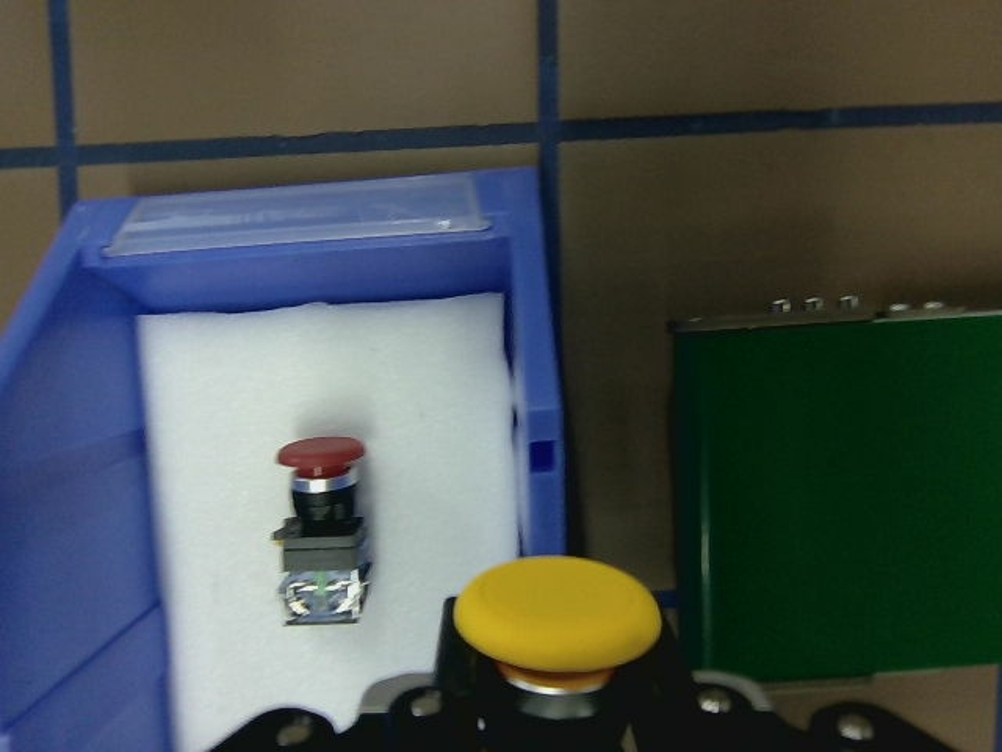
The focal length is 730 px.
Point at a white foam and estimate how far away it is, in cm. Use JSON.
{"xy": [404, 376], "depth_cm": 34.0}
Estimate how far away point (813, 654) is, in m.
0.312
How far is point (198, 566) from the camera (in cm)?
34.5
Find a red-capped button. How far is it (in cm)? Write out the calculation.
Position in the image: (321, 455)
Edges: (277, 457), (359, 457)
Size in pixels = 359 - 277 = 82 px
Actual size ≈ 3.4 cm
Depth = focal length · actual size / size in pixels = 730 · 3.4 / 82 = 30.3 cm
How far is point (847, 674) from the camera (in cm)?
31.3
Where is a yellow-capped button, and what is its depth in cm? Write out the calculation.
Position in the image: (572, 614)
Edges: (454, 614), (659, 614)
Size in pixels = 659 - 454 = 205 px
Actual size ≈ 4.0 cm
Depth = focal length · actual size / size in pixels = 730 · 4.0 / 205 = 14.2 cm
